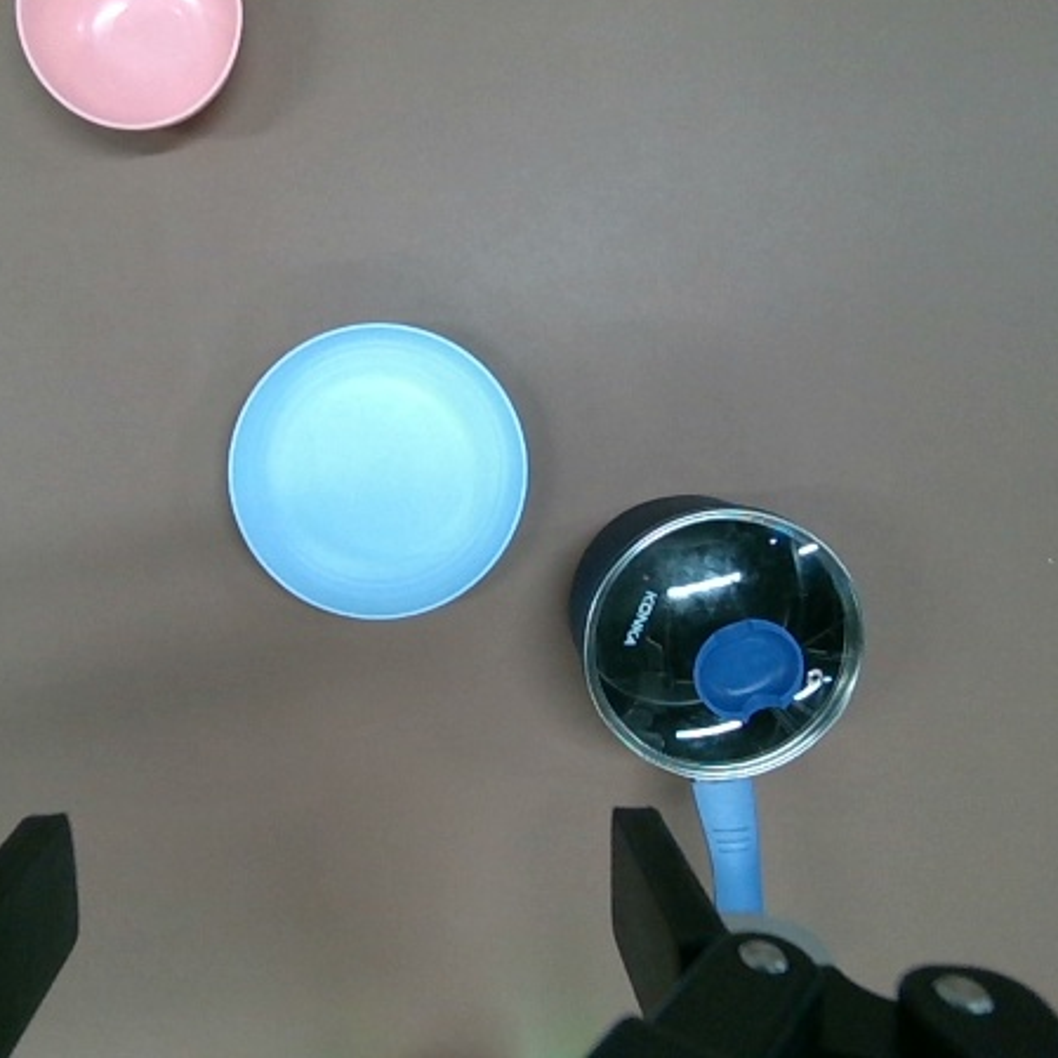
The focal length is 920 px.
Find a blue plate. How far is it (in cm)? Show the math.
Position in the image: (380, 458)
Endpoints: (229, 471), (526, 471)
Apparent size = 526 - 229 = 297 px
Real size ≈ 20.3 cm
Distance = focal length × real size / apparent size = 920 × 20.3 / 297 = 62.9 cm
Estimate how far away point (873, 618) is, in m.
0.649
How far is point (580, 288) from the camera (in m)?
0.620
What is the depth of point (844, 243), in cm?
61.1
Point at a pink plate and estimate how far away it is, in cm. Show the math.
Position in the image: (128, 10)
Endpoints: (17, 28), (241, 28)
Apparent size = 241 - 17 = 224 px
Real size ≈ 13.9 cm
Distance = focal length × real size / apparent size = 920 × 13.9 / 224 = 57.1 cm
